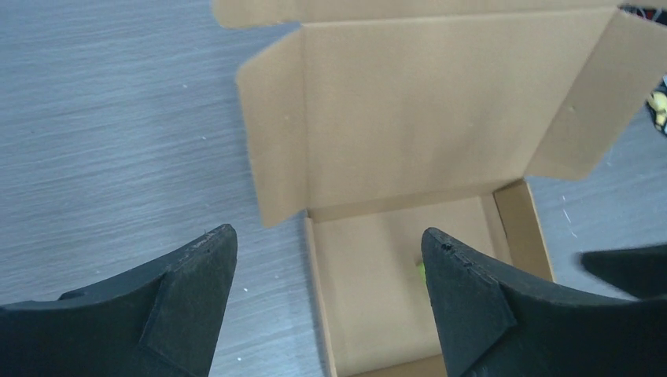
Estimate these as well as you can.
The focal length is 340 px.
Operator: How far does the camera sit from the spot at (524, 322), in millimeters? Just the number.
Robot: 69
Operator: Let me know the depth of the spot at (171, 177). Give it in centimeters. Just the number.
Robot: 39.6
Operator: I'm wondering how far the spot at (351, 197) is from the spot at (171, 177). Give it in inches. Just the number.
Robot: 8.4
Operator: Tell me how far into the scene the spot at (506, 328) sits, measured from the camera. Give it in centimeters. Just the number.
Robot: 7.5
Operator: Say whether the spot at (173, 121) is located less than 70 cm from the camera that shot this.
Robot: Yes.
